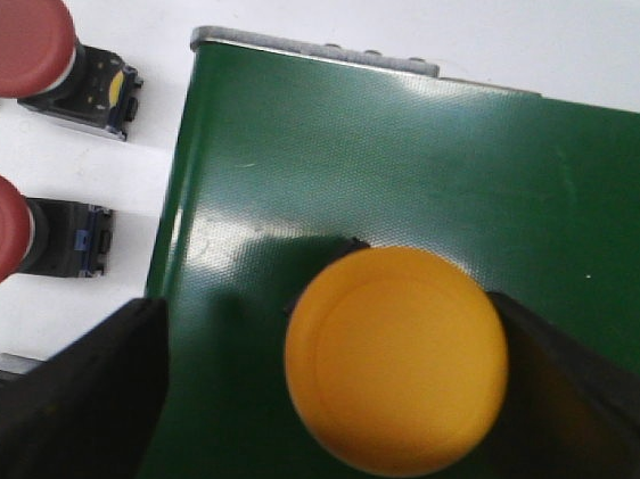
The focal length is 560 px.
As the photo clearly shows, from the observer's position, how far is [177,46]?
24.6 centimetres

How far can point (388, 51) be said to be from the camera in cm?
24.7

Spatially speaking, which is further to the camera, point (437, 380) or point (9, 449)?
point (437, 380)

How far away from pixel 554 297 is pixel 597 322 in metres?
0.01

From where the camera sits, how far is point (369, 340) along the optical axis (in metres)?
0.10

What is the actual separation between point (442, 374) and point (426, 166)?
0.277ft

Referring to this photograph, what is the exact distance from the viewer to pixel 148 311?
0.11 meters

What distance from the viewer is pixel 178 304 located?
171 mm

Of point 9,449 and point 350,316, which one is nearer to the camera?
point 9,449

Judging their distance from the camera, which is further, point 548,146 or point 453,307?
point 548,146

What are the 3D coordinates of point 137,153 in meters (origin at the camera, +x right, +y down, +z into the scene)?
(-0.080, -0.038, 0.243)

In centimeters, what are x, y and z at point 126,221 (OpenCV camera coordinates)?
(-8.4, -0.8, 24.2)

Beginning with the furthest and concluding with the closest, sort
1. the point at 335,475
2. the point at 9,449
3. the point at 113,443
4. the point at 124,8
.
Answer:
the point at 124,8, the point at 335,475, the point at 113,443, the point at 9,449

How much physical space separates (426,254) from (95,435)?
0.07m

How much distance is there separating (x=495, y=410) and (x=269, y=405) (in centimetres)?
8.3

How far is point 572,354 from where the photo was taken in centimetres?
9.0

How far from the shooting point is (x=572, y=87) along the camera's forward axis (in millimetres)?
245

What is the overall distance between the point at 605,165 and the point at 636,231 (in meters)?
0.02

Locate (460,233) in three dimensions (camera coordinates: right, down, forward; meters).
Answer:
(0.043, -0.002, 0.172)

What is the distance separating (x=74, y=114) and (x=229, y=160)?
0.248 ft

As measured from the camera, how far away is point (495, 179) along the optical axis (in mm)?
173

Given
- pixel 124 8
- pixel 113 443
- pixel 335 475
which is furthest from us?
pixel 124 8

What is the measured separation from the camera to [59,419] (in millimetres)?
76
